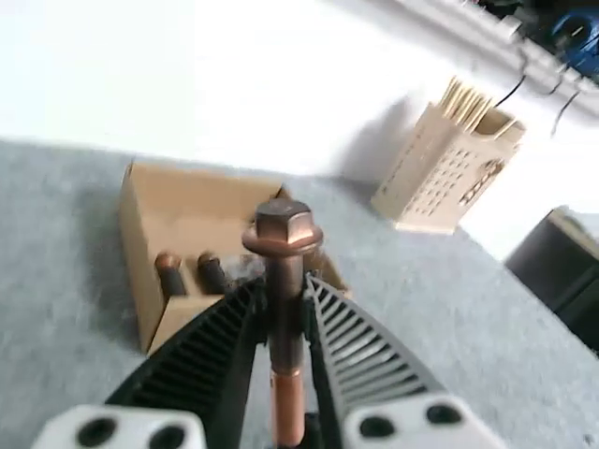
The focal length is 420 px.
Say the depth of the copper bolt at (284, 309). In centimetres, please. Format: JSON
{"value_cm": 11.6}
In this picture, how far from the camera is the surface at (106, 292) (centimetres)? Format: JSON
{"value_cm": 31.3}
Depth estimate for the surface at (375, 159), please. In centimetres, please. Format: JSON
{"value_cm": 67.4}
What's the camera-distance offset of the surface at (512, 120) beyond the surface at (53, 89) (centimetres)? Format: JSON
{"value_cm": 17.4}
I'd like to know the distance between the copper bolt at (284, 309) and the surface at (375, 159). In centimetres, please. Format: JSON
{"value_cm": 58.7}
